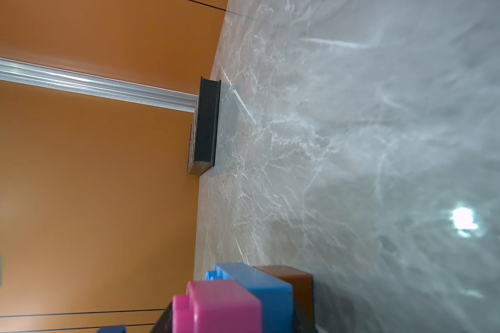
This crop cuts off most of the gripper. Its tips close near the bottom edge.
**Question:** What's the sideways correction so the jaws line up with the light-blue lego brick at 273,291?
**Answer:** Right by 1.4 centimetres.

